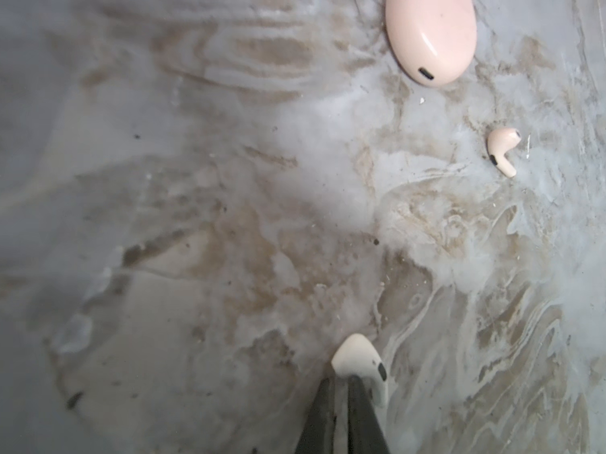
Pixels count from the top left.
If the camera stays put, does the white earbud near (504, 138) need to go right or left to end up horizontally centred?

left

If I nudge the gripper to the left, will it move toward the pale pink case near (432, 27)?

nope

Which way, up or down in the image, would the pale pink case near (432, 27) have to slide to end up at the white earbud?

down

